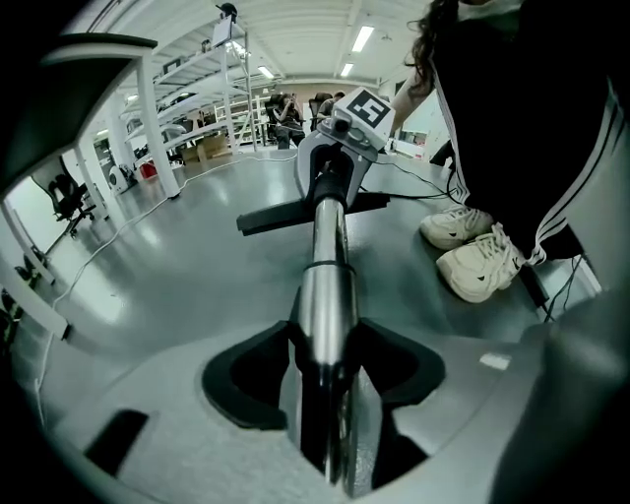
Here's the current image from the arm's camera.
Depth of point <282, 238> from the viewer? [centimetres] About 29.4 cm.
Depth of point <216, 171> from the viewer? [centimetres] About 75.1 cm.
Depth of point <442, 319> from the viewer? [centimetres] About 17.2 cm.
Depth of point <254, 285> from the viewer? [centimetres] About 21.5 cm.
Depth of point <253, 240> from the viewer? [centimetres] About 29.0 cm.
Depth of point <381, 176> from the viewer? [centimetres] About 61.1 cm.
